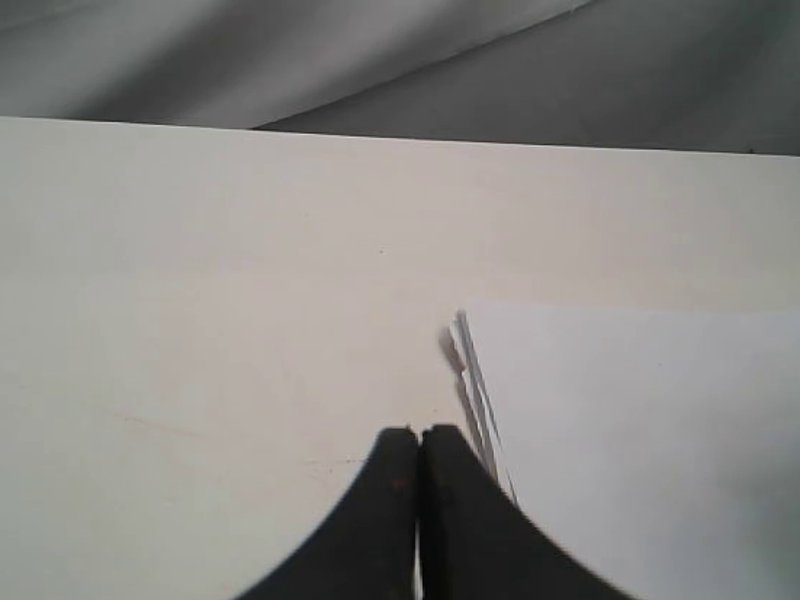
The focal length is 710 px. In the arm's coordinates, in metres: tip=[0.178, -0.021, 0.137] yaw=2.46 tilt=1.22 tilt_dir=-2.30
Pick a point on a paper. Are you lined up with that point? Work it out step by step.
Paper: pixel (677, 465)
Going straight down, the gripper lands: below the image
Error right in the image ≈ 0.155 m
Error up in the image ≈ 0.154 m
Image right, in the arm's axes = (cos(yaw), sin(yaw)) = (cos(2.46), sin(2.46)) = (-0.777, 0.630)
Image up, in the arm's axes = (-sin(yaw), cos(yaw)) = (-0.630, -0.777)
Move = error right × image right + error up × image up = 0.155 × (-0.777, 0.630) + 0.154 × (-0.630, -0.777) = (-0.217, -0.022) m
Target = tip + move = (0.178, -0.021) + (-0.217, -0.022) = (-0.039, -0.043) m
Distance to move = √((-0.217)² + (-0.022)²) = 0.218 m
Lined up (within 0.02 m)? 0.218 ≥ 0.02, so no
